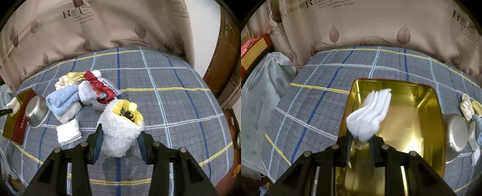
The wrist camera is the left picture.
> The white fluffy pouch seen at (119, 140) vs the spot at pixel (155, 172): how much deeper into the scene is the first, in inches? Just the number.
2.3
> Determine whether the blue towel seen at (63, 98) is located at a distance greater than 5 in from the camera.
yes
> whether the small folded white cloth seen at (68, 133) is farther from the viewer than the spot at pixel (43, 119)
no
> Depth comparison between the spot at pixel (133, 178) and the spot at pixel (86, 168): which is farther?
spot at pixel (133, 178)
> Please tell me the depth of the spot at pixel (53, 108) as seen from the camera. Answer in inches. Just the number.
7.0
